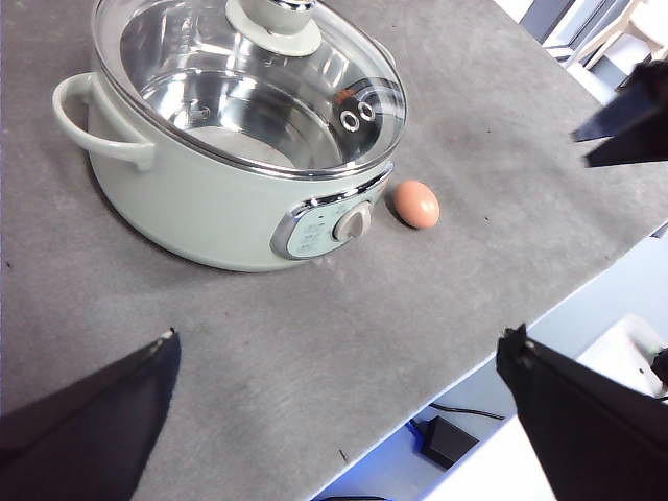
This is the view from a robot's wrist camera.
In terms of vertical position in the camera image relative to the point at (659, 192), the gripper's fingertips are further down.
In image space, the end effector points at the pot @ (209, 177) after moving up.
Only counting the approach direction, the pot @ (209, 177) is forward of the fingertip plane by 180 millimetres.
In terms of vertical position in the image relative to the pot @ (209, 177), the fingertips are further down.
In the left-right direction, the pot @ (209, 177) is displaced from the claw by 83 millimetres to the left.
